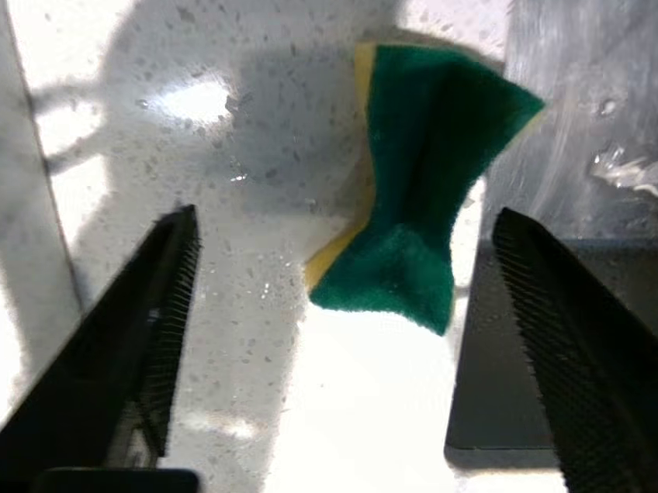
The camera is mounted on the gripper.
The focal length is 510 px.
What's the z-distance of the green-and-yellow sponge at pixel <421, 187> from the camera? 17.1 centimeters
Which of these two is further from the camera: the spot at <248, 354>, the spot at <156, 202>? the spot at <248, 354>
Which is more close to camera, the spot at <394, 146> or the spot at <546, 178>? the spot at <394, 146>
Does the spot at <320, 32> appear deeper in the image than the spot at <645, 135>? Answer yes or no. no
